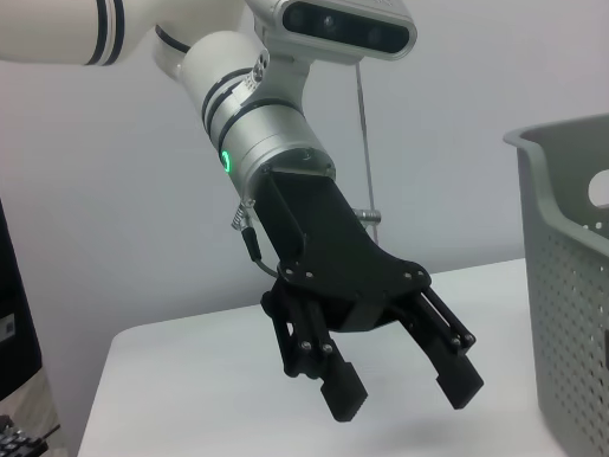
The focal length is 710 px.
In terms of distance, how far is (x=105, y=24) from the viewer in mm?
454

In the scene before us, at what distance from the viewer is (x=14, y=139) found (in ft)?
2.367

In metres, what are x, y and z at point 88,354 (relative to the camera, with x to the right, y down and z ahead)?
(-0.239, 0.139, 0.787)

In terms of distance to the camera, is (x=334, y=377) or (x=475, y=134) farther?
(x=475, y=134)

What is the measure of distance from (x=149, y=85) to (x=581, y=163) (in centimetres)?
42.8

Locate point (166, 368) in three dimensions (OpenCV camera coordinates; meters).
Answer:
(-0.121, 0.123, 0.625)

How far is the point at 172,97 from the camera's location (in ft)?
2.370

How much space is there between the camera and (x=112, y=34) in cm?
46.0

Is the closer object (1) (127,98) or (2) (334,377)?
(2) (334,377)

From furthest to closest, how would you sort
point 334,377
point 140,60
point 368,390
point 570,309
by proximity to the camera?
point 140,60, point 368,390, point 570,309, point 334,377

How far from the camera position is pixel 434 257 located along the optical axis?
794 mm

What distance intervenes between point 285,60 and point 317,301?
145 millimetres

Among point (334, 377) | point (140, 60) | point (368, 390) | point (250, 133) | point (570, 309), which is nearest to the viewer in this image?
point (334, 377)

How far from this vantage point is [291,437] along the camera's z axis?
0.489m

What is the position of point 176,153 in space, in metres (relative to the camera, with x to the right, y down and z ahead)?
(-0.131, -0.077, 0.738)

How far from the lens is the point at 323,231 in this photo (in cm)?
38.9

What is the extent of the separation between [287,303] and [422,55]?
0.453m

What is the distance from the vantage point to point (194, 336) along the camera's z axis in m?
0.685

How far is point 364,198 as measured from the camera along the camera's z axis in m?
0.769

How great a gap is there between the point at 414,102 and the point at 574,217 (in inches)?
12.15

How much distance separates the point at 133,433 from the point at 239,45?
28.8cm

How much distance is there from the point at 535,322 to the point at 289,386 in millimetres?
206

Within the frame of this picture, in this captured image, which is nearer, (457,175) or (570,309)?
(570,309)
